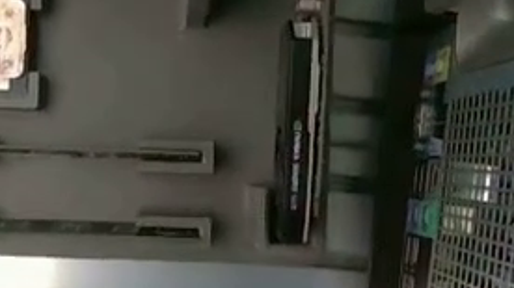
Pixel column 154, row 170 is 2.8 centimetres above the work surface.
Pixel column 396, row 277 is 1.8 centimetres above the work surface.
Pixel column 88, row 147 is 1.5 centimetres above the work surface.
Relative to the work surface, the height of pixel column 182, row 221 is 2.8 centimetres.
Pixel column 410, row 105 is 1.9 centimetres above the work surface.
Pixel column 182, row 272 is 0.0 centimetres above the work surface.
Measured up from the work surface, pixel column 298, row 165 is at 8.1 centimetres.
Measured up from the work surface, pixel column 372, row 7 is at 0.0 centimetres.
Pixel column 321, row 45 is 8.1 centimetres above the work surface.
